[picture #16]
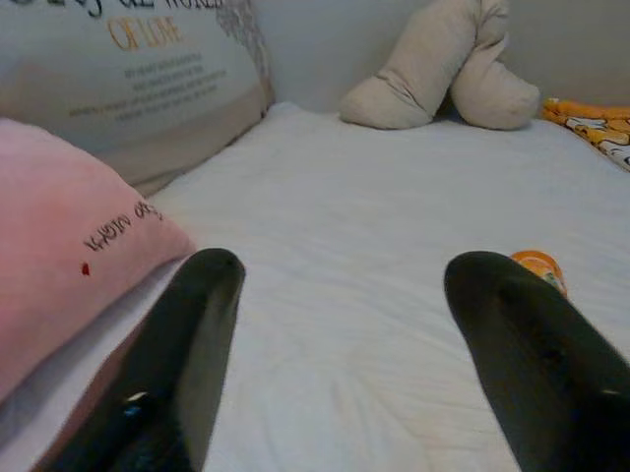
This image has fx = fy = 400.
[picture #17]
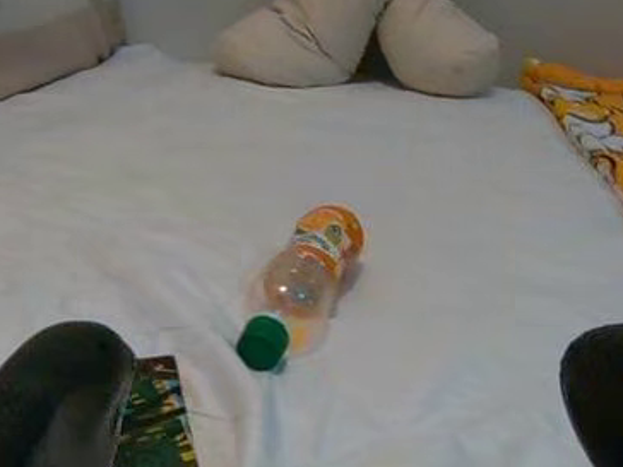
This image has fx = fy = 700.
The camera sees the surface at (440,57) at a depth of 116 centimetres.
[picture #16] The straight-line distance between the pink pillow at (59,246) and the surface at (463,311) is 32 centimetres.
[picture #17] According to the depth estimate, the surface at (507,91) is 123 centimetres from the camera.
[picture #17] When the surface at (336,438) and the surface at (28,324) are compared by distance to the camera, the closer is the surface at (336,438).
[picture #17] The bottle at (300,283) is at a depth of 49 centimetres.
